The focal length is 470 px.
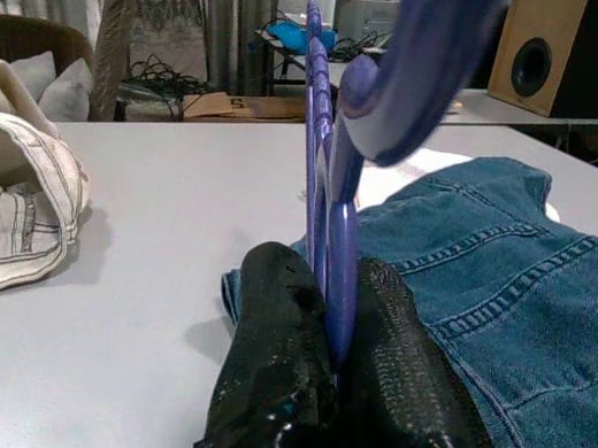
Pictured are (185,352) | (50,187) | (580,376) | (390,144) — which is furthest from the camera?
(50,187)

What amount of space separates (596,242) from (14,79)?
44.2 centimetres

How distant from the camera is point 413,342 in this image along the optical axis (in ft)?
0.205

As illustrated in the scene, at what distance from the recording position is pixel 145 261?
35.3 cm

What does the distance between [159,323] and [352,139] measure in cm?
25.6

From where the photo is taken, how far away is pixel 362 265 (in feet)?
0.262

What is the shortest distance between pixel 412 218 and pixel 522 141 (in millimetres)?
521

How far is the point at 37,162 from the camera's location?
0.324 metres

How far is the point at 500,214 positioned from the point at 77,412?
29.4 centimetres

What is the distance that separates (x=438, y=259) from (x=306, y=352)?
0.821 feet

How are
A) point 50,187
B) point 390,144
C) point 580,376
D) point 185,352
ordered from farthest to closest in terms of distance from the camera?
point 50,187
point 185,352
point 580,376
point 390,144

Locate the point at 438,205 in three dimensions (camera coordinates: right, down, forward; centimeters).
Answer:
(10.3, -1.3, 35.0)

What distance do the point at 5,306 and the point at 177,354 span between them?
12.3 centimetres

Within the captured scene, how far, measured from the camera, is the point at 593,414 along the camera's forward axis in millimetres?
176

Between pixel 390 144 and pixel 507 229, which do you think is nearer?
pixel 390 144

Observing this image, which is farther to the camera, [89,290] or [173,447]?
[89,290]

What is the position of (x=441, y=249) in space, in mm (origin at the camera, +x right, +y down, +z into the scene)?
(91, 17, 305)

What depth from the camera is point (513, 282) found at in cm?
24.0

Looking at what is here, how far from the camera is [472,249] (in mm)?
296

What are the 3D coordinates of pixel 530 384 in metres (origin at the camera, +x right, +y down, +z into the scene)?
(0.092, 0.064, 0.186)

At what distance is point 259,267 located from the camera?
81 millimetres

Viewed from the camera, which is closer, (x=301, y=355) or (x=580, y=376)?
(x=301, y=355)

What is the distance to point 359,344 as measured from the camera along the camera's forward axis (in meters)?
0.065
